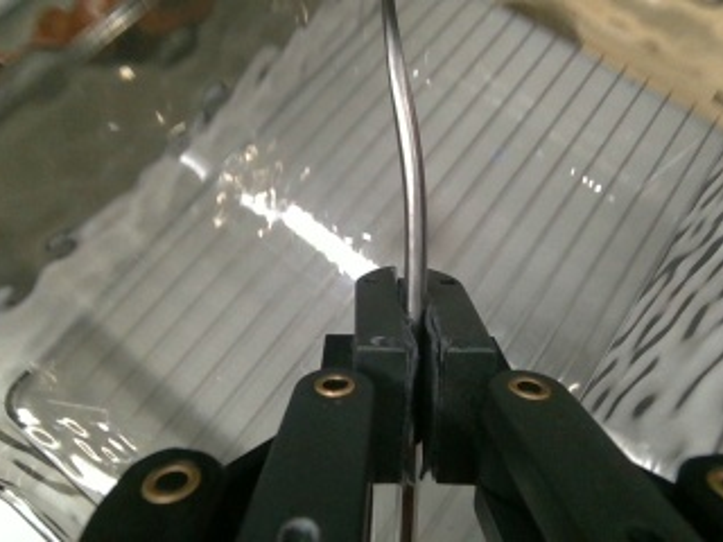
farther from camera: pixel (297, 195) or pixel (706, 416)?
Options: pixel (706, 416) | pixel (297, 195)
pixel (297, 195)

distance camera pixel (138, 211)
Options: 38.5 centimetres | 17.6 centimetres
17.6 centimetres

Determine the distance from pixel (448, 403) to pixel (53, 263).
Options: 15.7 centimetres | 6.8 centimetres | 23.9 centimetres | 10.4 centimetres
15.7 centimetres

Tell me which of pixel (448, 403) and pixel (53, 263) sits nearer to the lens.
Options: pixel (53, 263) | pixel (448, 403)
pixel (448, 403)

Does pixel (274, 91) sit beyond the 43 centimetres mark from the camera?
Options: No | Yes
No

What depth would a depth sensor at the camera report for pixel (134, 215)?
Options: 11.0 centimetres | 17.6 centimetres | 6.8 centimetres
17.6 centimetres

